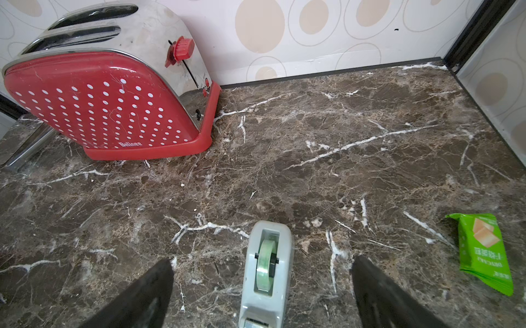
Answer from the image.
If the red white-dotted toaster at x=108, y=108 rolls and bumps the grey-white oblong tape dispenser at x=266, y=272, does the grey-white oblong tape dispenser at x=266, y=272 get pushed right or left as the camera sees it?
right
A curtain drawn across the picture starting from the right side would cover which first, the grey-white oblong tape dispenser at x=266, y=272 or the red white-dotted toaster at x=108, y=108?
the grey-white oblong tape dispenser
